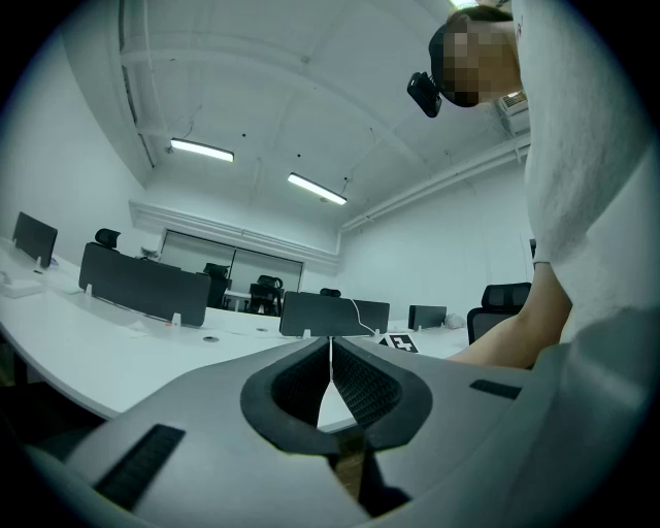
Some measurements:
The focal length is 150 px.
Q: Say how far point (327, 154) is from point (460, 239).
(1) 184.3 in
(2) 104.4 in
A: (2) 104.4 in
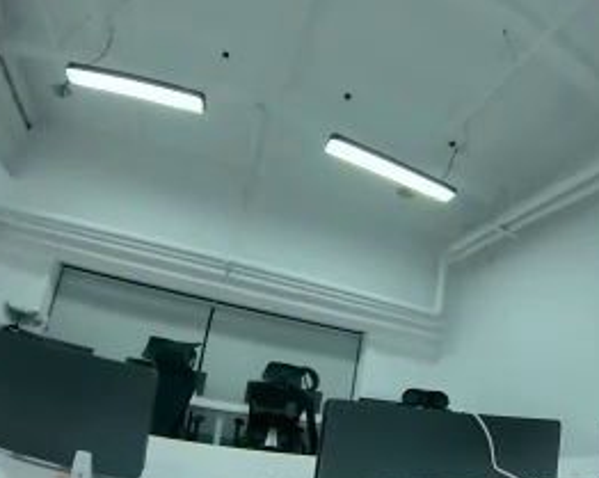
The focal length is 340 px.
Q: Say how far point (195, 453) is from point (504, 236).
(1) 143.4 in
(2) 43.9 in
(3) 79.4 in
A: (1) 143.4 in
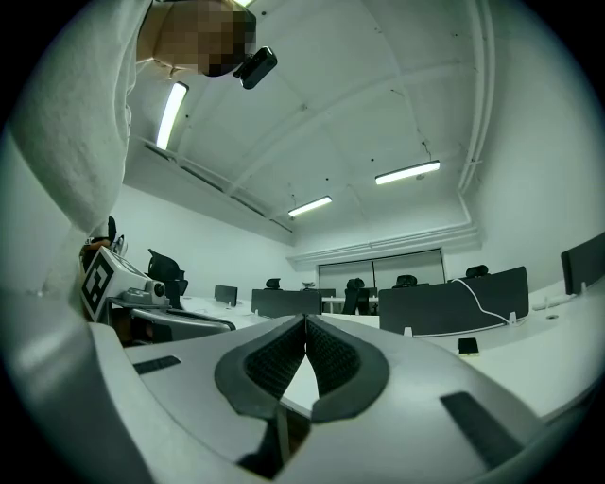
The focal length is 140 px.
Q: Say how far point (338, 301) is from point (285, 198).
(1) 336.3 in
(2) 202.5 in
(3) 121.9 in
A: (3) 121.9 in
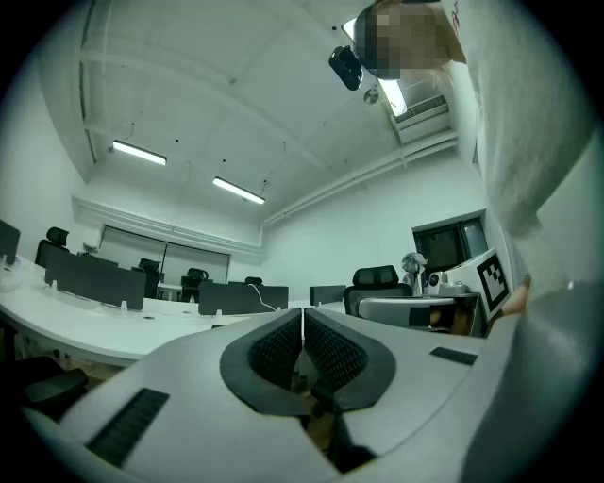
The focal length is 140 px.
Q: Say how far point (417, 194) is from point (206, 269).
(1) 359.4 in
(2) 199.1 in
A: (2) 199.1 in
